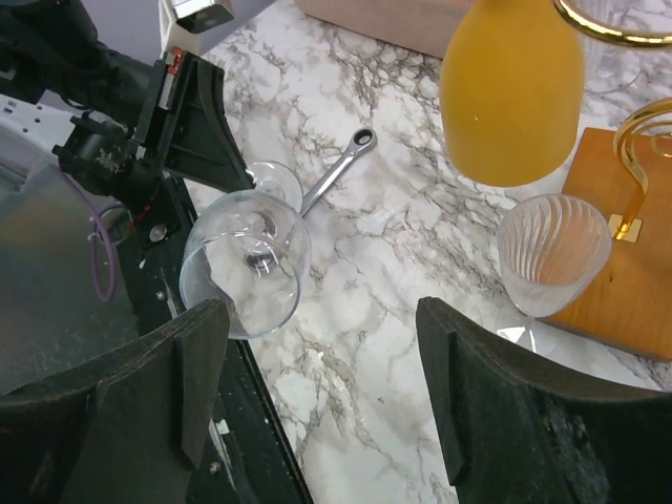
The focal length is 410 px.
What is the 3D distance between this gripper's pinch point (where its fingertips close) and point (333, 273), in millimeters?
340

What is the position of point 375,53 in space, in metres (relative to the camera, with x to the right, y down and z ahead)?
(0.054, -0.298, 0.607)

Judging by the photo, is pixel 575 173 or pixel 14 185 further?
pixel 14 185

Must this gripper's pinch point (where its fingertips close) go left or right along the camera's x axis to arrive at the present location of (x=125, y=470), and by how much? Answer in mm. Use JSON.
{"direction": "left", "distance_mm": 35}

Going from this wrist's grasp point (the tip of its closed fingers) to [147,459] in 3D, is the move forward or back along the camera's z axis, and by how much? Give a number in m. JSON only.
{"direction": "back", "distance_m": 0.062}

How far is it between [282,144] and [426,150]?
212 millimetres

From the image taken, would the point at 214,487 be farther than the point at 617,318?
Yes

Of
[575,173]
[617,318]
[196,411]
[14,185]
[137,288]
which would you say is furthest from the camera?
[14,185]

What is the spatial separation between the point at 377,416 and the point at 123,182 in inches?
18.45

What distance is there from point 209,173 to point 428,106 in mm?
309

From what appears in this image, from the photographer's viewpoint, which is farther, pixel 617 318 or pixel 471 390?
pixel 617 318

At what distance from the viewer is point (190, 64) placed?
338 mm

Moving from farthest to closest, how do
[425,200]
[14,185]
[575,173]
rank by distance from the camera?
[14,185] > [425,200] > [575,173]

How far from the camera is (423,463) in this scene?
379 millimetres

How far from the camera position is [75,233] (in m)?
0.684

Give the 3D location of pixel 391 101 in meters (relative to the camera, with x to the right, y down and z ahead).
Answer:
(0.071, -0.209, 0.561)

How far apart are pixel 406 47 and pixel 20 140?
522mm

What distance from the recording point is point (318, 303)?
0.480m

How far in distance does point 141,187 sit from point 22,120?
160mm

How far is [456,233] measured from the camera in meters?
0.455

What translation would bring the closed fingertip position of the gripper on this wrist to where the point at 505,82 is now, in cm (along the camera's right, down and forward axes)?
(8.8, -10.4, 5.2)

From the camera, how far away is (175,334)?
0.347 ft

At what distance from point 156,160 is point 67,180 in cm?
51.6

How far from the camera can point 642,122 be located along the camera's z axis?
0.264 m

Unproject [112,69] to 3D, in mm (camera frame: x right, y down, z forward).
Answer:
(-193, -157, 348)

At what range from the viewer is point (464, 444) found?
0.099 metres

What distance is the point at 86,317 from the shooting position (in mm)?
599
